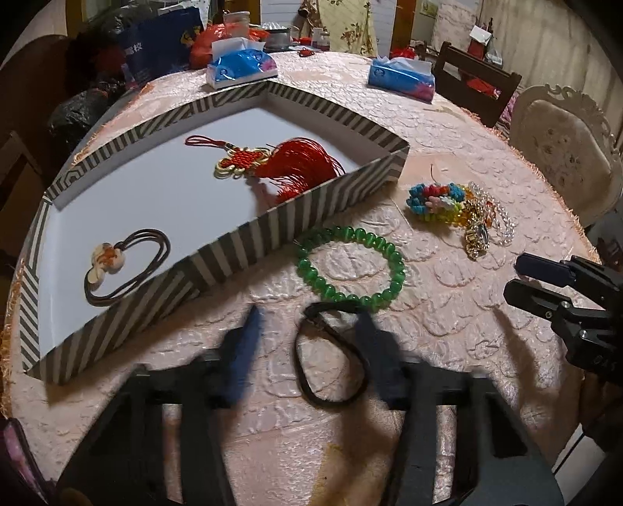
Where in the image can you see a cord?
[107,258]

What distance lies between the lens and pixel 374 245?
0.153 m

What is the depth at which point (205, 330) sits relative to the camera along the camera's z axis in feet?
0.388

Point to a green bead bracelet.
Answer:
[350, 268]

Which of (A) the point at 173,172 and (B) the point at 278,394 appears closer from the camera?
(B) the point at 278,394

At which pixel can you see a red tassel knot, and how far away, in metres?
(280, 163), 0.142 metres

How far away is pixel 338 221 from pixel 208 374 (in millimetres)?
127

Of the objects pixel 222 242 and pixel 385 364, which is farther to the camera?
pixel 222 242

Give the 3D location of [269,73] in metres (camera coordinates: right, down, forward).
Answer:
(-0.077, -0.362, 0.373)

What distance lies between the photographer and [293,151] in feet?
0.440

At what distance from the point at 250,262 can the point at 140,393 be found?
0.095 meters

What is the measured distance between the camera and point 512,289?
11.5cm

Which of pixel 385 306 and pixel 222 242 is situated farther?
pixel 385 306

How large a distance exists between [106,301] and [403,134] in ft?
1.110

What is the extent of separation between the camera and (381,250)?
151 millimetres

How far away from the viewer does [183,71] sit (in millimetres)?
517

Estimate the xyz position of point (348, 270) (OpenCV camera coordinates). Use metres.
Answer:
(0.024, 0.009, 0.142)

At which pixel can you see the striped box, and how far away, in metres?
(241, 248), 0.123 metres

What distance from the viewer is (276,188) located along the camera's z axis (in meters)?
0.180

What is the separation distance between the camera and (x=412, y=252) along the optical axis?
151mm

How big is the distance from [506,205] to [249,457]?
309 millimetres
